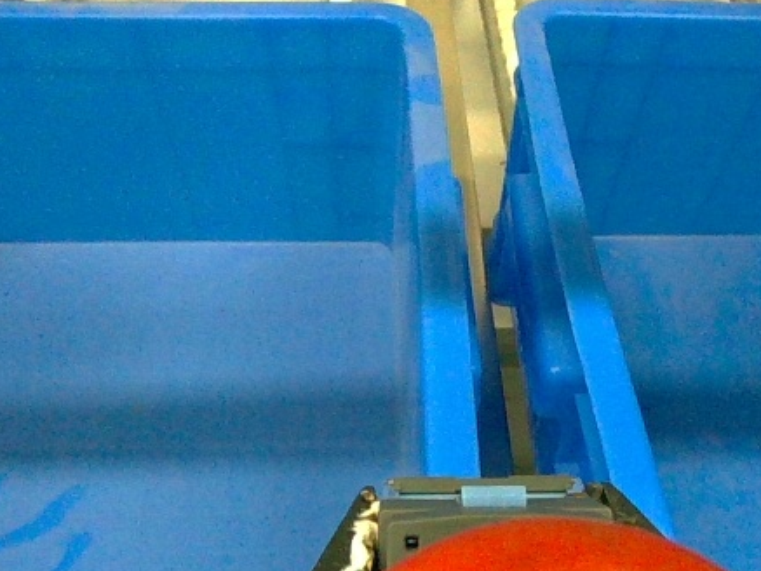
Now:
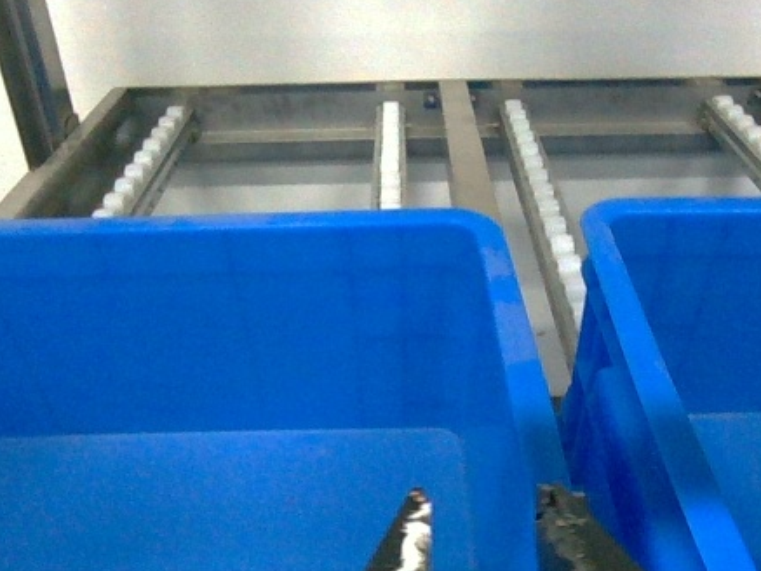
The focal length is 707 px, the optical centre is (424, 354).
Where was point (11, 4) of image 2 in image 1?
out of view
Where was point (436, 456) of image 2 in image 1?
[368, 270]
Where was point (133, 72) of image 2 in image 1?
out of view
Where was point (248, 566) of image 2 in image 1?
[180, 370]
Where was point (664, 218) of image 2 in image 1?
[601, 20]
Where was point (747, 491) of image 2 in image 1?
[667, 310]
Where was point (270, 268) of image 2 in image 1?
[187, 64]
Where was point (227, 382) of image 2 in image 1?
[154, 189]
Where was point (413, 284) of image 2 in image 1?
[339, 87]
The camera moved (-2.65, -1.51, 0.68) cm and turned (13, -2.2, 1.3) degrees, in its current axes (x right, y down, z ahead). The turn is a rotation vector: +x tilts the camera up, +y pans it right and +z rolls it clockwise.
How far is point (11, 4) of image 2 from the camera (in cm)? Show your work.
In image 1: out of view, so can't triangulate
Estimated depth: about 71.7 cm
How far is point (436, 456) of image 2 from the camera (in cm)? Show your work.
In image 1: (368, 270)
Lens distortion: small
Without the rotation = (368, 270) rotated by (-13, 2.2, -1.3) degrees = (395, 432)
Parallax in x = 395 - 436 = -41 px
Pixels from centre = 395 - 424 = -29 px
Depth = (focal length * move right - pixels from centre * move ahead) / parallax = (707 * (-2.65) - (-29) * 0.68) / (-41) = (-1873.55 - (-19.72)) / (-41) = -1853.83 / (-41) = 45.2 cm
